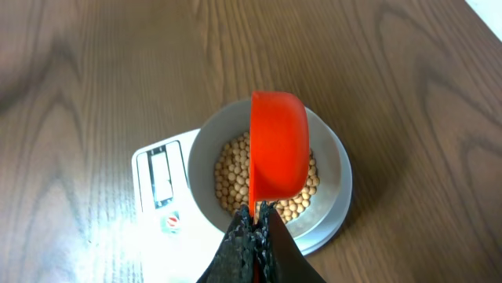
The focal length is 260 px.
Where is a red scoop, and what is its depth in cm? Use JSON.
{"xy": [279, 125], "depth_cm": 12.4}
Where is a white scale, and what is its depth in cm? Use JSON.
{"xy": [180, 238], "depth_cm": 24.6}
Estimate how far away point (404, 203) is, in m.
0.254
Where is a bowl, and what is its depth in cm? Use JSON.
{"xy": [225, 126], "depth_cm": 23.2}
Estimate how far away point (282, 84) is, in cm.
31.8
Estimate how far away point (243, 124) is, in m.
0.243
